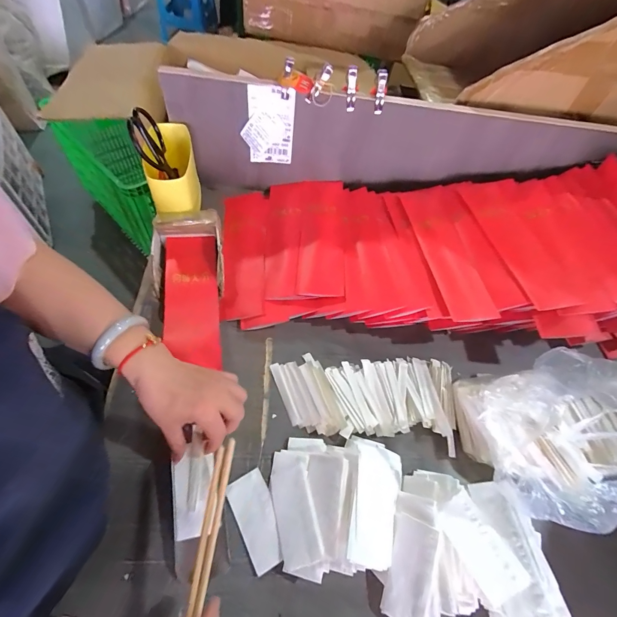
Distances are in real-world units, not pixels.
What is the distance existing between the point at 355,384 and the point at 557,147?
587 mm

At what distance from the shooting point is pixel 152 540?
0.354 metres

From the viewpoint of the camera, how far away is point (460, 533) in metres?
0.352

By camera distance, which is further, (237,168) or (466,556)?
(237,168)

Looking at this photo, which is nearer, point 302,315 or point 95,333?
point 95,333

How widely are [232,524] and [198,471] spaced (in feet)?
0.237

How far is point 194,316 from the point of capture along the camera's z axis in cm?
46.4

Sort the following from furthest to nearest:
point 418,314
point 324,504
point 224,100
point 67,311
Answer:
point 224,100, point 418,314, point 324,504, point 67,311

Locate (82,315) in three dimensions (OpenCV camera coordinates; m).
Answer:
(-0.234, 0.007, 0.336)

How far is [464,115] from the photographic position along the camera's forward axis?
0.550 m

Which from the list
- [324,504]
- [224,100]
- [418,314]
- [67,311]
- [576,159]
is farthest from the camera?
[576,159]

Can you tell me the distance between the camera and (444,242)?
54.9 cm

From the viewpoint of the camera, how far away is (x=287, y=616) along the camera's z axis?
1.106 feet

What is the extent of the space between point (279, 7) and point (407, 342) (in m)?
1.064

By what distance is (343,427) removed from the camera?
1.396 feet

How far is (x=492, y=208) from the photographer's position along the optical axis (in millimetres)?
581

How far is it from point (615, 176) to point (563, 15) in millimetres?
493

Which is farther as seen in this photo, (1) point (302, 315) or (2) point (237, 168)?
(2) point (237, 168)

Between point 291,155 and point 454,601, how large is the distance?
67.2 centimetres

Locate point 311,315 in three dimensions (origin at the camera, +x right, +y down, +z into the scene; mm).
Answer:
(4, 11, 503)

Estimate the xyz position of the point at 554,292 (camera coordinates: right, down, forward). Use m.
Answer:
(0.358, -0.023, 0.472)

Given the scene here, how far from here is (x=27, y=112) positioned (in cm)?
149.9

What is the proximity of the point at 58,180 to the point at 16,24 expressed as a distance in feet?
3.084
